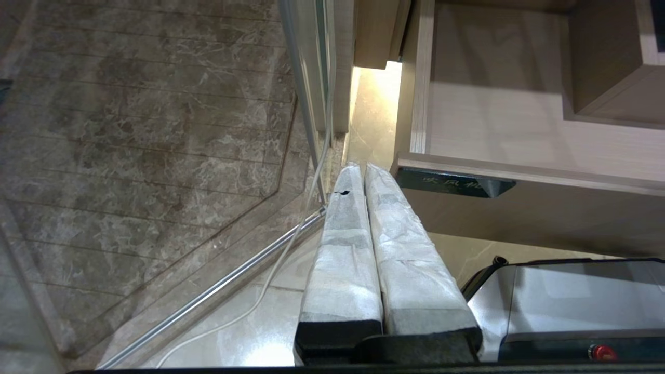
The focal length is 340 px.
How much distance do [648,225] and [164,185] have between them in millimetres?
794

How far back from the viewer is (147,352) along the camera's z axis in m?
0.635

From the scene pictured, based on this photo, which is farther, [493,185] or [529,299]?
[529,299]

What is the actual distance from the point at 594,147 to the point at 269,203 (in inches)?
22.70

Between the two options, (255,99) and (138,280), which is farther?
(255,99)

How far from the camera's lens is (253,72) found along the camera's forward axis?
32.21 inches

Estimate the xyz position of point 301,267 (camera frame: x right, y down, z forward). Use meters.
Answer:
(-0.062, 0.156, 0.694)

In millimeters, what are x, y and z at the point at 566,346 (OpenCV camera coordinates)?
(305, 199, 428)

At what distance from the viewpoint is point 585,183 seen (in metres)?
0.269

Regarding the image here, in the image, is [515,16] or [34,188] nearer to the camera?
[515,16]

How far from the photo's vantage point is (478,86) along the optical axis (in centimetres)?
52.6

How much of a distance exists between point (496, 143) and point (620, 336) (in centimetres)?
30.1

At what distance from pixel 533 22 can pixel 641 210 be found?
1.292ft

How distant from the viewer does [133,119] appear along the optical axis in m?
0.782

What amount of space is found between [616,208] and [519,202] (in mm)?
83

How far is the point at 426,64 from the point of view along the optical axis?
0.391 m

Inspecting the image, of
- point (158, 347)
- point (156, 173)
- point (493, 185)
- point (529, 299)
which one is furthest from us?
point (156, 173)

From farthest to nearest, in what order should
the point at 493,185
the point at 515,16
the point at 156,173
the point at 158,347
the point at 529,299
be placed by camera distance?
the point at 156,173, the point at 158,347, the point at 515,16, the point at 529,299, the point at 493,185

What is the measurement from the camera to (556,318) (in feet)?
1.446

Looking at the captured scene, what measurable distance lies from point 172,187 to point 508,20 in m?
0.722

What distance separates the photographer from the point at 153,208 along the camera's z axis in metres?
0.710

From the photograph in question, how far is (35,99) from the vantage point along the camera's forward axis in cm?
80.7

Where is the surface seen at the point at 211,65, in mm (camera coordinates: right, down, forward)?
(-296, -316, 824)
